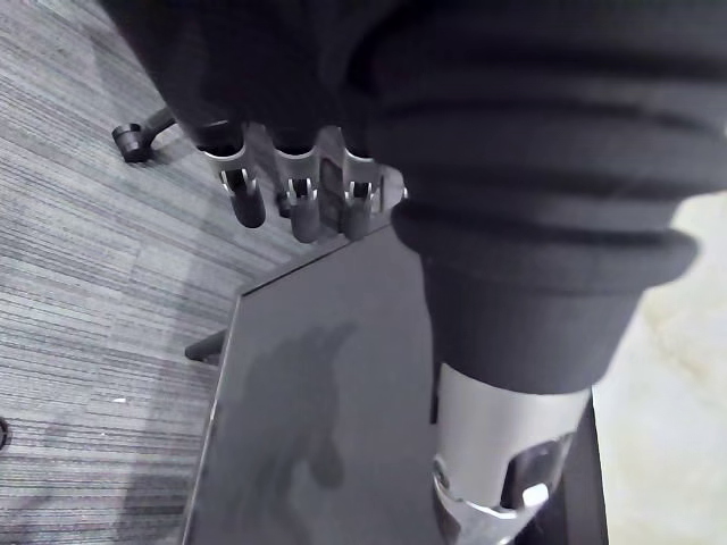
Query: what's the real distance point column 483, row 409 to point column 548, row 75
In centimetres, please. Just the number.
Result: 5.4
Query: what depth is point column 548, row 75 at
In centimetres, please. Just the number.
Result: 4.0
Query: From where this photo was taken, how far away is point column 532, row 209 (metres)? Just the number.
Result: 0.047
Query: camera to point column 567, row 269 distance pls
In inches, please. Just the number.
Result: 1.8
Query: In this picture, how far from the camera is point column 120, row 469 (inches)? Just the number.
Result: 20.6
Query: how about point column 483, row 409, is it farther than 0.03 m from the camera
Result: Yes
